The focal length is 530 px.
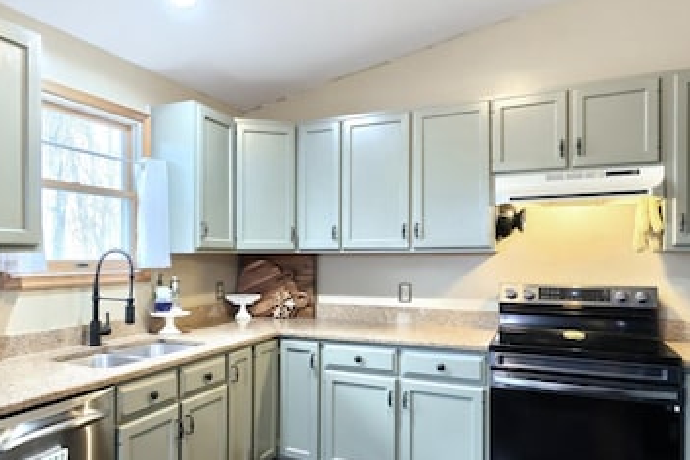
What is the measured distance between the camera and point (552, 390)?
258cm

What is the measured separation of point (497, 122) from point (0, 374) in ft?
8.90

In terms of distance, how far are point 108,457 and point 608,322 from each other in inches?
102

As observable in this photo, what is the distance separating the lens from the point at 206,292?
350 centimetres

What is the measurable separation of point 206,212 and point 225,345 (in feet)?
2.83

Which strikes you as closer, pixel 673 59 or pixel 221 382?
pixel 221 382

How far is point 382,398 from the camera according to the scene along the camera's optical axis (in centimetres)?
288

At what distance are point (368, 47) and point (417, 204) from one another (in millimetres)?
1042

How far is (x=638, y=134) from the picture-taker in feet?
9.37

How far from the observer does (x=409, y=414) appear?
283cm

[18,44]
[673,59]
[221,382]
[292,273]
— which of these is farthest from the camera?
[292,273]

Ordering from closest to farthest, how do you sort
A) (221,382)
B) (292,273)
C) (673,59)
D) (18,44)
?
(18,44) → (221,382) → (673,59) → (292,273)

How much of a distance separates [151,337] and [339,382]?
3.55ft

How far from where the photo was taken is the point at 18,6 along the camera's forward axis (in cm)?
221

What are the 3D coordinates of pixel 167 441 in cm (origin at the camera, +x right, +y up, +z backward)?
(-77, -91, -215)

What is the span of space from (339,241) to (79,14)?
6.19 feet

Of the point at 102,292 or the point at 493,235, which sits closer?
the point at 102,292

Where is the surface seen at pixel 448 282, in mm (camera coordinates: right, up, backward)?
(628, -343, -3457)

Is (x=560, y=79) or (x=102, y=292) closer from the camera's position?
(x=102, y=292)

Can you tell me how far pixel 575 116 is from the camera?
2954 mm

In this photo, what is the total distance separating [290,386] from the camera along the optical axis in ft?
10.1

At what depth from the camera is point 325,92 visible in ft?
12.5

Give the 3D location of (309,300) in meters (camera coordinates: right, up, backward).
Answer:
(-0.27, -0.51, -3.75)
